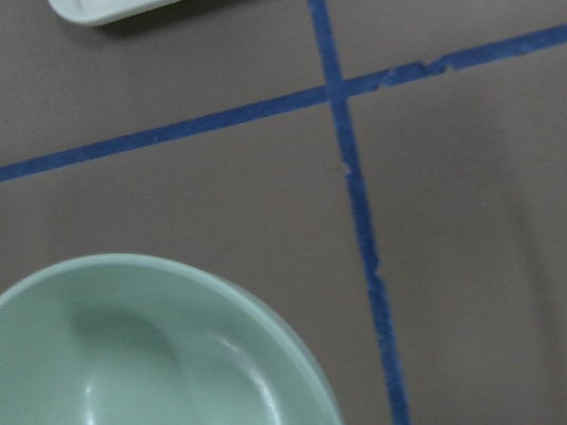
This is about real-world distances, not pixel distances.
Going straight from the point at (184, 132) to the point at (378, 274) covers 5.6 inches.
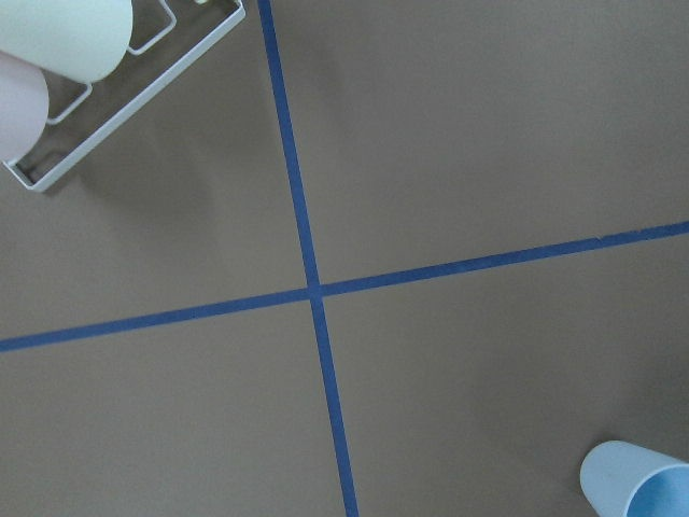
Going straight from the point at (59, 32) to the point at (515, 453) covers 17.2 inches.
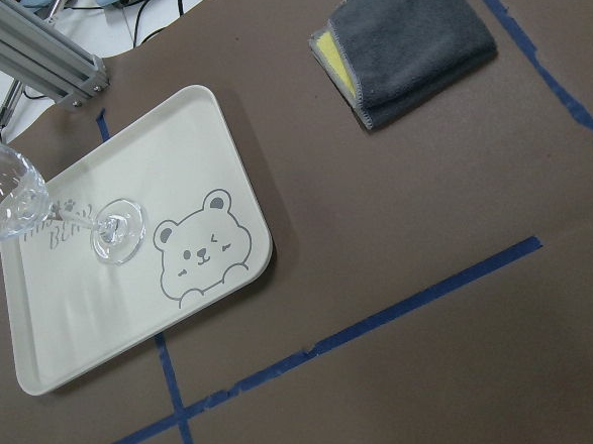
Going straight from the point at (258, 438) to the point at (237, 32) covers 15.4 inches.
